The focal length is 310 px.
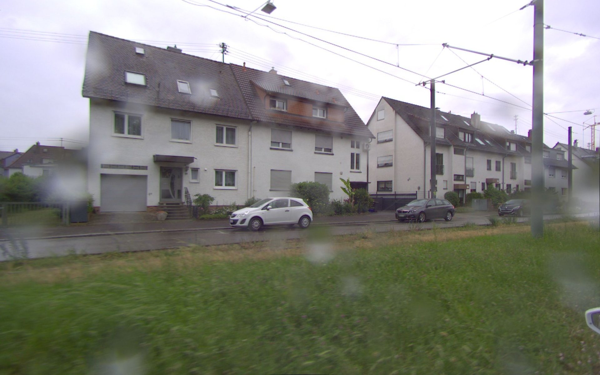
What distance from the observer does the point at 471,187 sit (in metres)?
36.3

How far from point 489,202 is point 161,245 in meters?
32.0

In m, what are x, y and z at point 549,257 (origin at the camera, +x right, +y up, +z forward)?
(4.74, -1.25, 5.89)

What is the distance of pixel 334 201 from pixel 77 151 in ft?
276

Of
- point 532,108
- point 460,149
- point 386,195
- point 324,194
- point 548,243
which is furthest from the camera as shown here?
point 460,149

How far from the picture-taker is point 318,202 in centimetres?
2155

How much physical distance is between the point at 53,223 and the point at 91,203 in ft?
11.9

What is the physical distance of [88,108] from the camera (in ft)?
54.9

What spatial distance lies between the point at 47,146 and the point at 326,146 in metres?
82.7

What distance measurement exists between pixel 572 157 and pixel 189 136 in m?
68.4

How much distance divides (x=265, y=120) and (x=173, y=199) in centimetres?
825

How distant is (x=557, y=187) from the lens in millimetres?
48493

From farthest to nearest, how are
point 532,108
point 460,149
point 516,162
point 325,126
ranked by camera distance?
point 516,162
point 460,149
point 325,126
point 532,108

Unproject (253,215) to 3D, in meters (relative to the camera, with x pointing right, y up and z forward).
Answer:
(-2.14, -1.10, 13.56)

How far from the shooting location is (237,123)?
69.4ft

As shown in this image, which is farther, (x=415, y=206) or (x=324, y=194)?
(x=324, y=194)

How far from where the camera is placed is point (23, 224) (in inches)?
504

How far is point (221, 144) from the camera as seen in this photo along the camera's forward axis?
20541 millimetres

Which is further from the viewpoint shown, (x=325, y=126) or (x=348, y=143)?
(x=348, y=143)

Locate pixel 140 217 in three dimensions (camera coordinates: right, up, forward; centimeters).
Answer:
(-842, -138, 1598)

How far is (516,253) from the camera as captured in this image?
239 inches

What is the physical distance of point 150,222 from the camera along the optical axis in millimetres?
14506

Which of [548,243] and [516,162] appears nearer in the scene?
[548,243]
